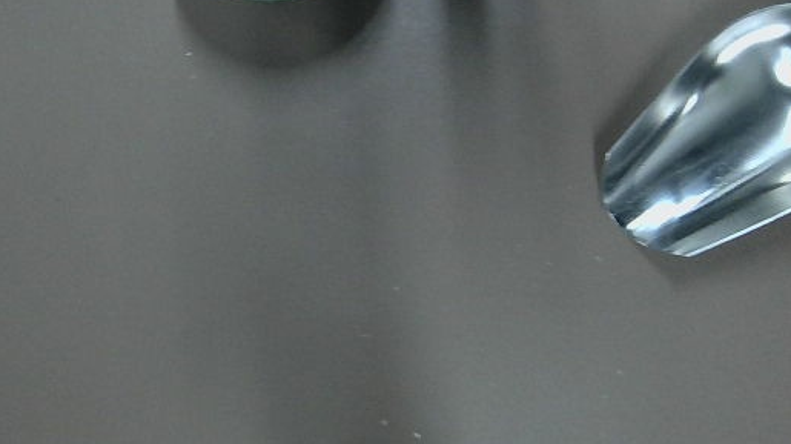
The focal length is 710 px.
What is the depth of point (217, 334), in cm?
41.9
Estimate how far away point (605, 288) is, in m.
0.40
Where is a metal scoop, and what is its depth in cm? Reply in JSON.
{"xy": [745, 140], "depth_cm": 37.1}
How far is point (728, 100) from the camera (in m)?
0.37
